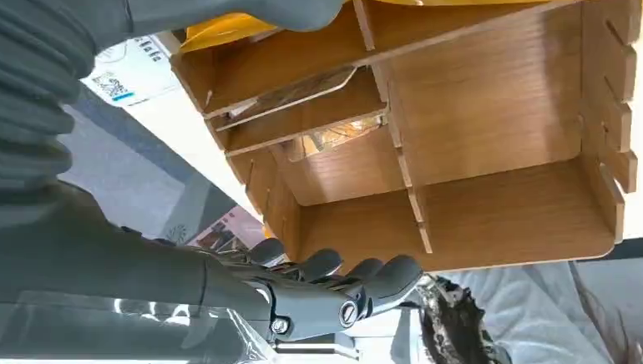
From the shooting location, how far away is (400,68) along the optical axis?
206mm

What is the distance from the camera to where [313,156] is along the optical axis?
25.9cm

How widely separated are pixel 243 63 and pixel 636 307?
9.830ft

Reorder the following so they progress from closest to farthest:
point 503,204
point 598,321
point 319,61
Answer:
1. point 319,61
2. point 503,204
3. point 598,321

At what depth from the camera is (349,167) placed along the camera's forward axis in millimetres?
259

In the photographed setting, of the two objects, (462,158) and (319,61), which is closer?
(319,61)

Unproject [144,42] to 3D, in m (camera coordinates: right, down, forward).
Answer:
(-0.110, -0.087, 0.222)

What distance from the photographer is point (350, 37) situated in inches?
6.88

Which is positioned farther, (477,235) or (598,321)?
(598,321)

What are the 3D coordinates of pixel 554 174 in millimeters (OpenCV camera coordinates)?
(142, -4, 224)

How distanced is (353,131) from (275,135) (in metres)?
0.06

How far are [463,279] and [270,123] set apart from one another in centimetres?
56.3

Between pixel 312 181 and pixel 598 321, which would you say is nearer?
pixel 312 181

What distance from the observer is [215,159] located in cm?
38.0

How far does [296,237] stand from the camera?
275 millimetres

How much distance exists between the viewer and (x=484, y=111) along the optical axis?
215 millimetres

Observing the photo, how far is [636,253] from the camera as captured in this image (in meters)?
2.37

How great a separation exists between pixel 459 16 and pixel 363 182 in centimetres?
13.7

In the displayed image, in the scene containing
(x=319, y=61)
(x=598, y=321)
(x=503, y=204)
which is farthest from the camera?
(x=598, y=321)

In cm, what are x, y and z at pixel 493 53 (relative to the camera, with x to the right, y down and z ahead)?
(9.2, -6.8, 19.4)

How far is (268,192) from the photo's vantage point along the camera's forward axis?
249 mm

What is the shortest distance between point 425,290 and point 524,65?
2.127ft

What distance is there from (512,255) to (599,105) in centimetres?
9.0
